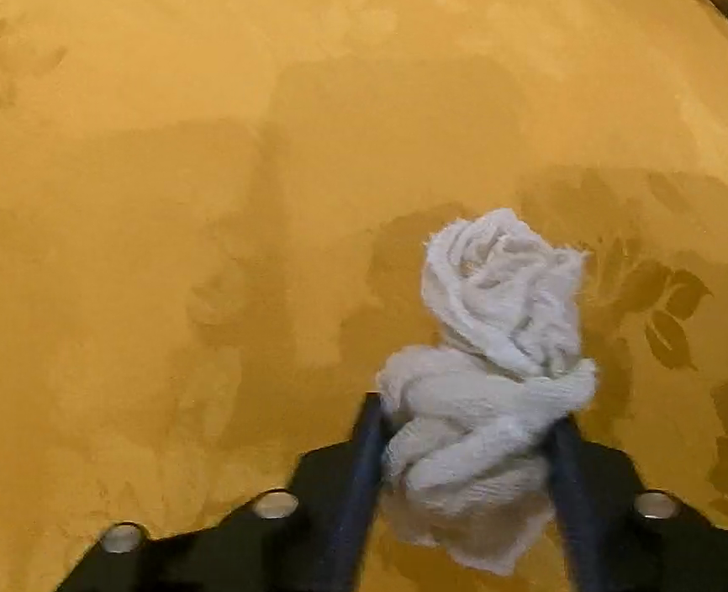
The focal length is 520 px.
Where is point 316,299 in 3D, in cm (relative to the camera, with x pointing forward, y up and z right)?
(15.0, -0.1, -1.4)

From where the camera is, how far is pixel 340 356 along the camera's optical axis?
0.14 metres

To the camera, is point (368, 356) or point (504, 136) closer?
point (368, 356)

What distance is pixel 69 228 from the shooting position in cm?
16.3

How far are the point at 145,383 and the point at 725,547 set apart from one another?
14.3cm

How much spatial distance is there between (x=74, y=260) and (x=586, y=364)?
159mm

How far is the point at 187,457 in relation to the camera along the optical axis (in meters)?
0.13

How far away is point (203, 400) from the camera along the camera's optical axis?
0.451 ft

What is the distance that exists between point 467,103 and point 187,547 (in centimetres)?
17.2

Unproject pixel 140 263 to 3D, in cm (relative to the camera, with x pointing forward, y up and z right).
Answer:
(15.7, 1.0, -7.2)

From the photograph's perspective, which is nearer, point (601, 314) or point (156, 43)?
point (601, 314)

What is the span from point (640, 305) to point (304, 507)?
120 millimetres

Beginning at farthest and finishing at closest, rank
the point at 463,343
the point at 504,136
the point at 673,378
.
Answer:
the point at 504,136 → the point at 673,378 → the point at 463,343

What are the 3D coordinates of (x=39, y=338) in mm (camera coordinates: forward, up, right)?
(146, -14, -107)

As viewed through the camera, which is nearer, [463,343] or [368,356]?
[463,343]

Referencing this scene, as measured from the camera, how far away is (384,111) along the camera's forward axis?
0.18 meters

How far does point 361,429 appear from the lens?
10.5 cm

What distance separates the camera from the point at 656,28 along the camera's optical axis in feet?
0.69

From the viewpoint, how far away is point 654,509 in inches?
2.73

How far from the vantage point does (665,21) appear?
214 mm

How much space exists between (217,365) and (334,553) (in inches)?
3.19

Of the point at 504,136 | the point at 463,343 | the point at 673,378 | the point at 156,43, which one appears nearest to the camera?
the point at 463,343

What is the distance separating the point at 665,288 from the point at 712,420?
0.05m
